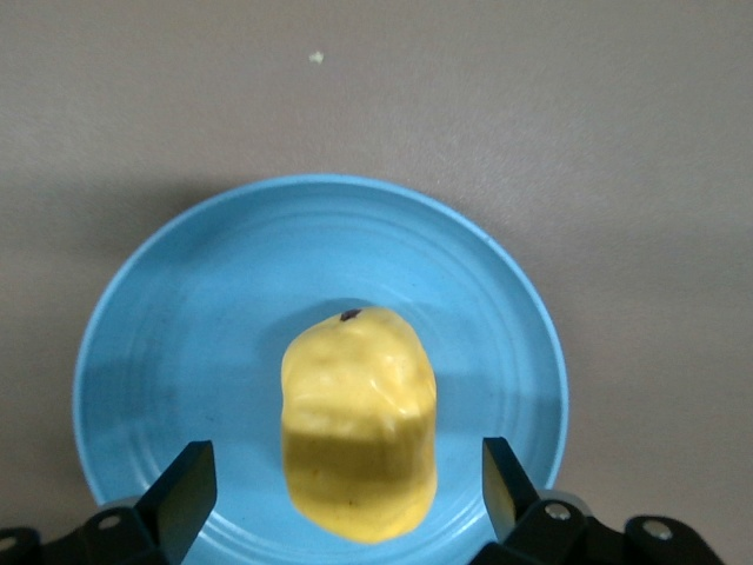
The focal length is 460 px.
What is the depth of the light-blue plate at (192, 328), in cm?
17.9
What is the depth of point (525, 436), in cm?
19.0
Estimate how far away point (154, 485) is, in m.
0.12
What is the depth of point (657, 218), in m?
0.19
